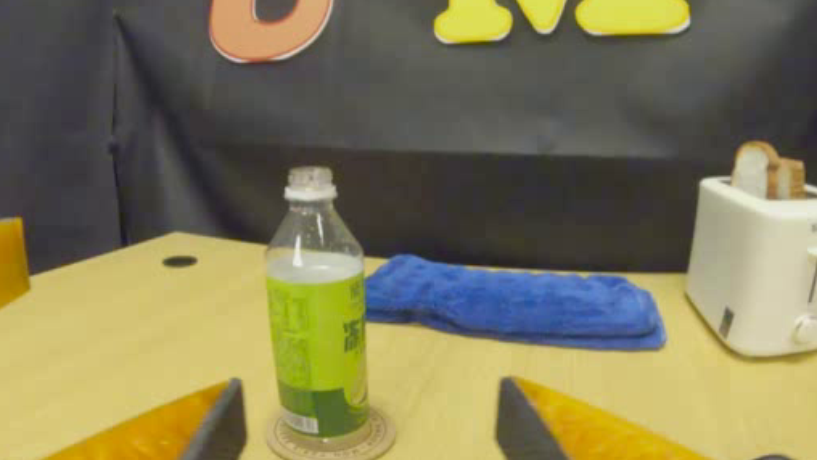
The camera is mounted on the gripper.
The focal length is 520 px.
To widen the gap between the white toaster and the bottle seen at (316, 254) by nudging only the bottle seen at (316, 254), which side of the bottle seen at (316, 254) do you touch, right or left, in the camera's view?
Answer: right
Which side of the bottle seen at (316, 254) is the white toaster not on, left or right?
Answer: left
